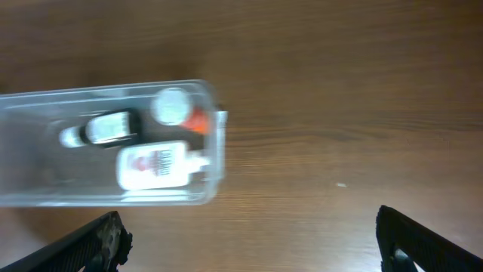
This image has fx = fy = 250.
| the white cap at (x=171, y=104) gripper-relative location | Left: 2.4 inches; up: 0.2 inches; forward: 5.6 inches |
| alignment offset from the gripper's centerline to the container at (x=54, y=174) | Left: 11.8 inches; down: 5.9 inches |
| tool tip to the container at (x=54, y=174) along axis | 10.0 inches |
